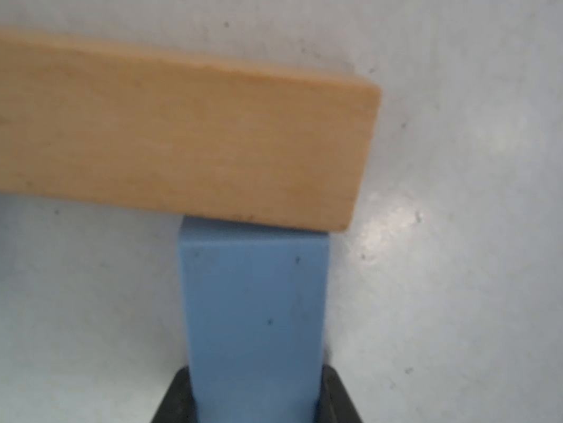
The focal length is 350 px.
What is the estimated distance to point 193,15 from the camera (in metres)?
0.060

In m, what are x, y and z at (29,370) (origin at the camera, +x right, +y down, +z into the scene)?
(-0.069, 0.040, 0.095)

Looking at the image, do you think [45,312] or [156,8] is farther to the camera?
[45,312]

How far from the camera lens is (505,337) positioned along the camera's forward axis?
9.8 cm

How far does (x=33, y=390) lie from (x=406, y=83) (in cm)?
12.0

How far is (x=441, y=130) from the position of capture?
72 mm

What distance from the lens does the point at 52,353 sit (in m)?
0.093

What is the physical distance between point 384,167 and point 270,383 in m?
0.049

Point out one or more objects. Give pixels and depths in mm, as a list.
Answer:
- plain tan wood brick (131, 126): 54 mm
- light blue rectangular brick (253, 308): 70 mm

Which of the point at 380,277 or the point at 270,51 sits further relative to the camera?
the point at 380,277

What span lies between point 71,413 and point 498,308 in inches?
4.69

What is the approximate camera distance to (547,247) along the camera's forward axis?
86 mm

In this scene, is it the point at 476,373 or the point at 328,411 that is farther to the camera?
the point at 476,373

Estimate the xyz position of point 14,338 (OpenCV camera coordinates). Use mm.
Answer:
(-70, 31, 91)

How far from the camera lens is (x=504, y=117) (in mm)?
72

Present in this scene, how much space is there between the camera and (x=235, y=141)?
0.182 ft

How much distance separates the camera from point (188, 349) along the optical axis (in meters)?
0.073
